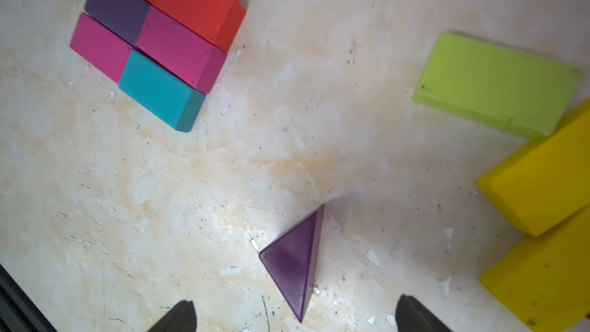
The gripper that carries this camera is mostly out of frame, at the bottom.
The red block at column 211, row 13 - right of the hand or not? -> no
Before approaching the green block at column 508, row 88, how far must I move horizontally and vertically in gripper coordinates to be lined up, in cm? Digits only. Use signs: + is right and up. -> 9.9, 7.4
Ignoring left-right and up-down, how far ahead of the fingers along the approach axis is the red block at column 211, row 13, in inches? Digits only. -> 4.5
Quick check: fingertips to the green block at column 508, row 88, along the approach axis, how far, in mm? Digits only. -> 53
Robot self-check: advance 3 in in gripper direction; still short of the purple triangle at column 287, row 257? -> no
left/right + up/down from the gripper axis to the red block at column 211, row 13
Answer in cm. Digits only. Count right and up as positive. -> -5.5, 10.8
